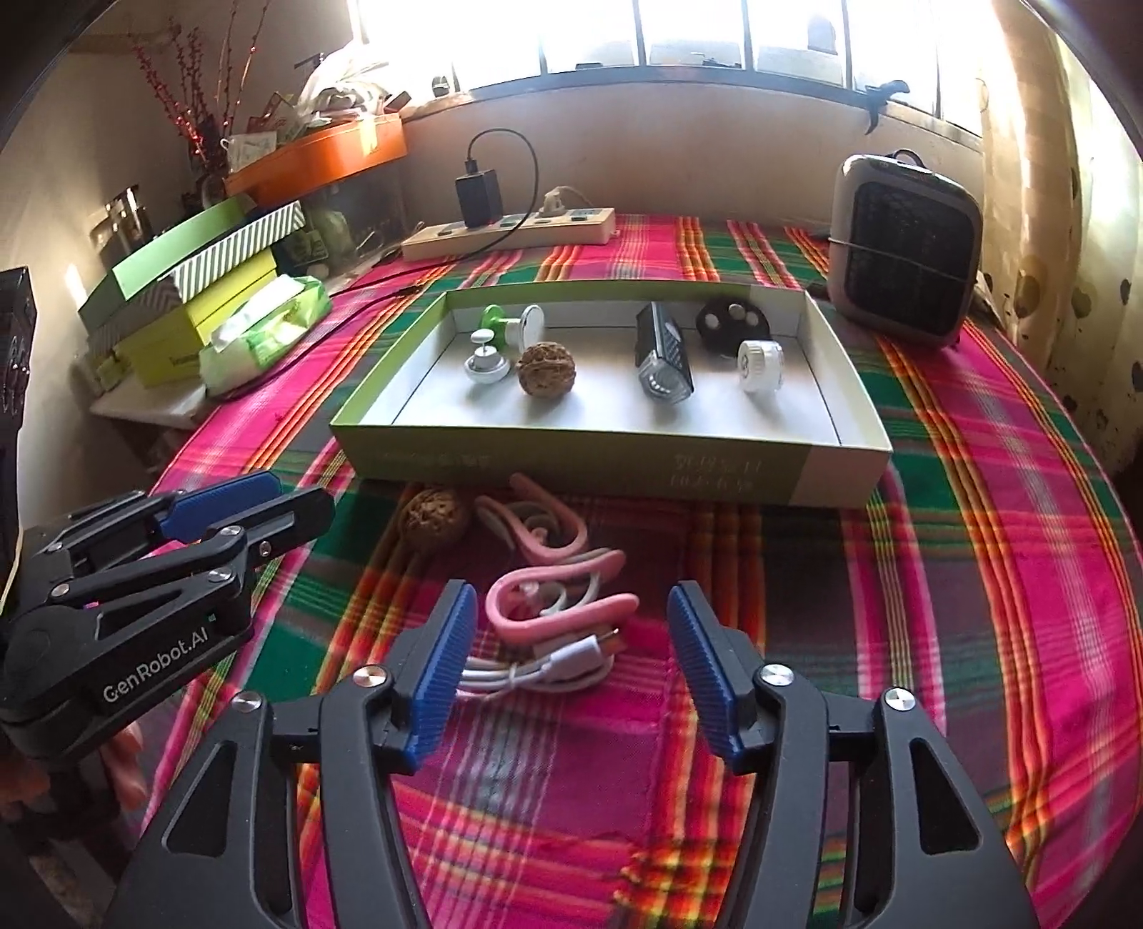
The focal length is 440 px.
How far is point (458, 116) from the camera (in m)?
0.462
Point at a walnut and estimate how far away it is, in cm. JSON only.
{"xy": [545, 369], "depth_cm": 21.0}
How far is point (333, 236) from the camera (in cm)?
47.2
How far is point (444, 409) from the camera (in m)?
0.234
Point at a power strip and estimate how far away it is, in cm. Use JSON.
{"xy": [581, 227], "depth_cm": 40.5}
